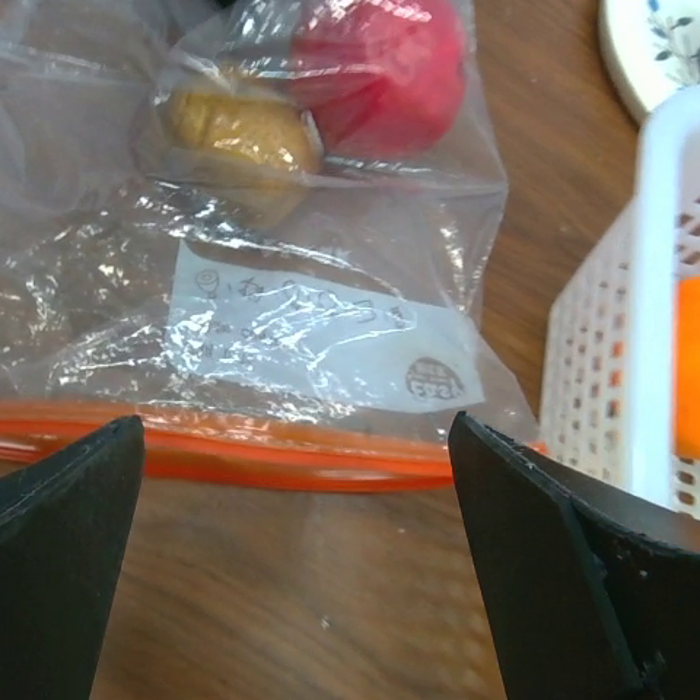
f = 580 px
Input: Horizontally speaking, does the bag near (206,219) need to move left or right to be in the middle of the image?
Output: Right.
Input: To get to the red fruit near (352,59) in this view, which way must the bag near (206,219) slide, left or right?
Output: Right.
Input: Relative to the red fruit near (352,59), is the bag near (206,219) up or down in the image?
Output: Down.
